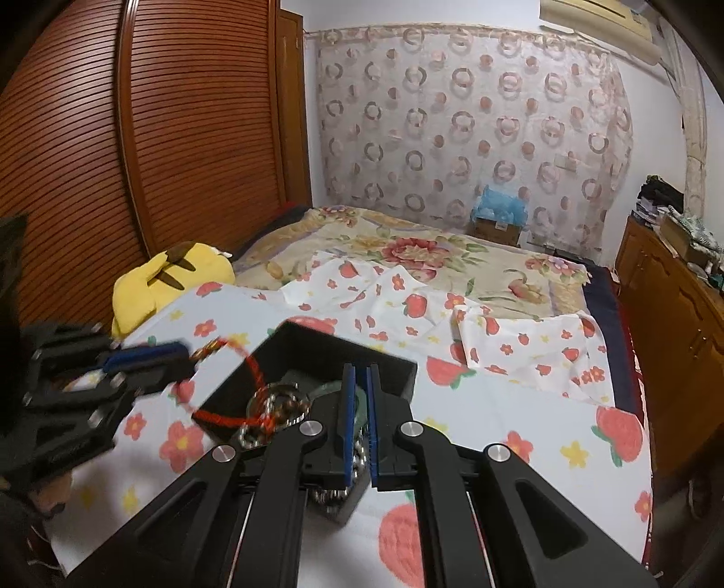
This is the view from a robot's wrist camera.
Is it the spot at (464, 458) or the spot at (505, 158) that's farther from the camera? Answer: The spot at (505, 158)
Taking the spot at (549, 175) as the closer one, how much farther is the spot at (448, 182)? Answer: 1.3 feet
How far does the spot at (145, 236) lie from the point of view of this shot? Answer: 2.2 feet
Tell me how far it is between the spot at (505, 158) and the spot at (145, 236). Answer: 6.5 feet
Which is closer: the spot at (333, 137), the spot at (398, 101)? Answer: The spot at (398, 101)
Quick check: how far is the spot at (398, 101) from the spot at (549, 175)? Answer: 3.7 feet
